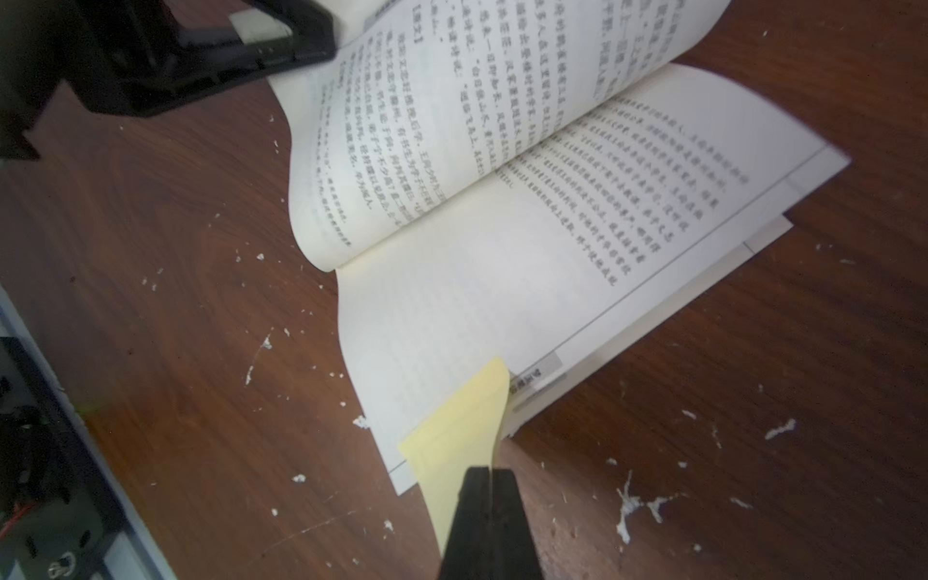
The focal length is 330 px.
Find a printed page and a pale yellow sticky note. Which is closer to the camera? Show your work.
Printed page: pixel (543, 260), depth: about 16.7 cm
Pale yellow sticky note: pixel (452, 443), depth: about 13.1 cm
Comparison: 13.1 < 16.7
Answer: pale yellow sticky note
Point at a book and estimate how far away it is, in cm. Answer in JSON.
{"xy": [536, 180], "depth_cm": 17.3}
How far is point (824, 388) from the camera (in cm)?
13.2
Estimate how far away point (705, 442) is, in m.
0.139
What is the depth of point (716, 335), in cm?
14.5
